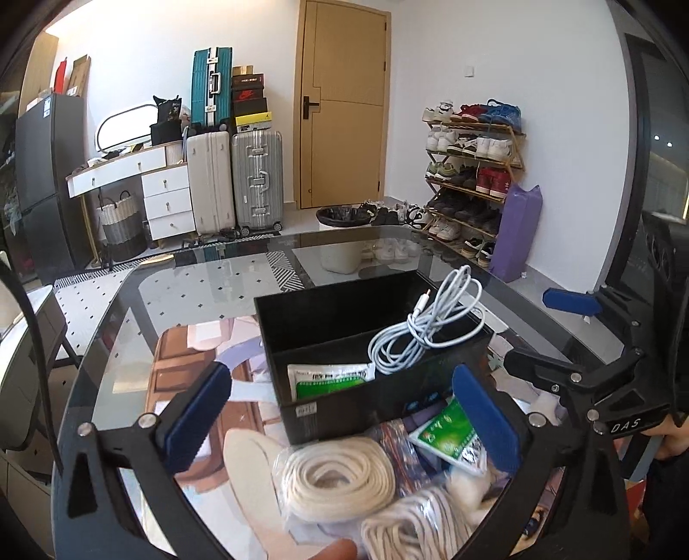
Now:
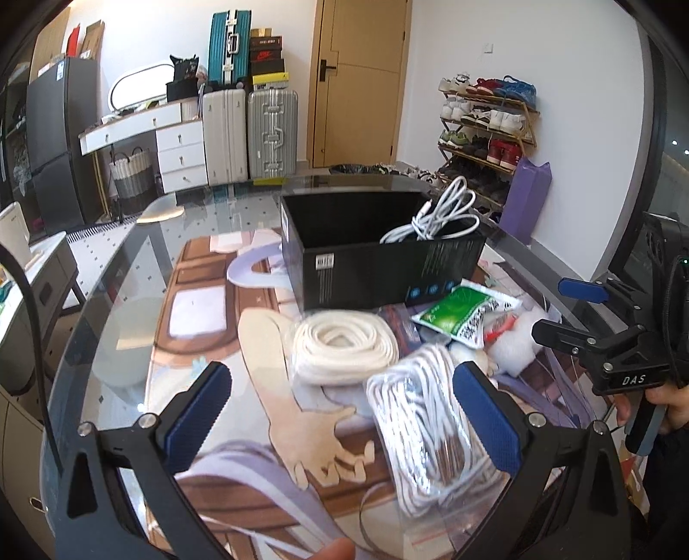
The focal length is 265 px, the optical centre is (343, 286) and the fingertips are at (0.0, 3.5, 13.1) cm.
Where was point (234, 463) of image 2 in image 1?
out of view
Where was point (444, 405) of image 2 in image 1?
[439, 551]
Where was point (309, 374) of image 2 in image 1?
[302, 515]
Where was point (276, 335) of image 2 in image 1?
[264, 463]
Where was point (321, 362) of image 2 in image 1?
[313, 506]
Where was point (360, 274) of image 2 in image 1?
[349, 407]
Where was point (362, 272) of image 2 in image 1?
[351, 405]
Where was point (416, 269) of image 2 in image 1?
[413, 388]
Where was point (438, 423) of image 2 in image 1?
out of view
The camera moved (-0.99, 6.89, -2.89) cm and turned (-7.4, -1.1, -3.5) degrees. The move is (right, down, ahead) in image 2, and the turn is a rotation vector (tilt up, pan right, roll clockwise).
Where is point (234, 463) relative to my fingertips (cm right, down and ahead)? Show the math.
Same point in image 1: out of view, so can't triangulate
Estimated depth ~ 12.2 cm
Right of the camera ~ -6.5 cm
Down from the camera ~ 10.5 cm
Offset = (right, down, depth) - fingertips = (-6.5, 10.5, 12.2) - (0.0, 3.5, 13.1) = (-6.5, 7.0, -0.9) cm
Would the fingertips close on that exact spot? no
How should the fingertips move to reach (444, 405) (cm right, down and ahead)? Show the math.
Same point in image 1: (439, 551)
Lens distortion: too large to triangulate
Estimated depth ~ 12.5 cm
Right of the camera ~ 5.4 cm
Down from the camera ~ 6.4 cm
Offset = (right, down, depth) - fingertips = (5.4, 6.4, 12.5) - (0.0, 3.5, 13.1) = (5.4, 2.9, -0.6) cm
Would the fingertips close on that exact spot? no
